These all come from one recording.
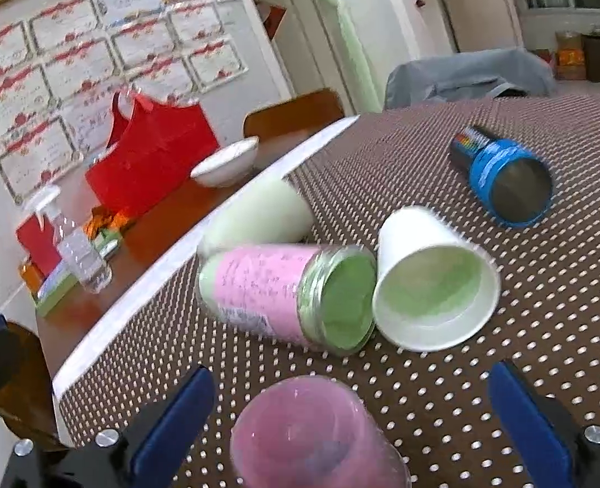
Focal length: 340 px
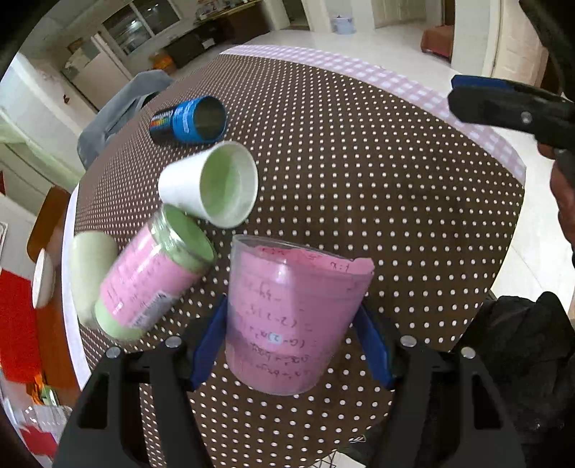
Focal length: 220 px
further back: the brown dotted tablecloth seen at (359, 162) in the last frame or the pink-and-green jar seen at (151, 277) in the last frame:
the brown dotted tablecloth
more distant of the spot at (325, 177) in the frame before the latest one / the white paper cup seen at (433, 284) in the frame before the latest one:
the spot at (325, 177) in the frame before the latest one
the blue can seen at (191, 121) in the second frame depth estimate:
216 mm
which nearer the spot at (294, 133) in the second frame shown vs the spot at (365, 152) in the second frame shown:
the spot at (365, 152) in the second frame shown
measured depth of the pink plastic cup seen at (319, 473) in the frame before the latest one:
96 mm
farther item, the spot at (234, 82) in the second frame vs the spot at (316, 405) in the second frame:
the spot at (234, 82) in the second frame
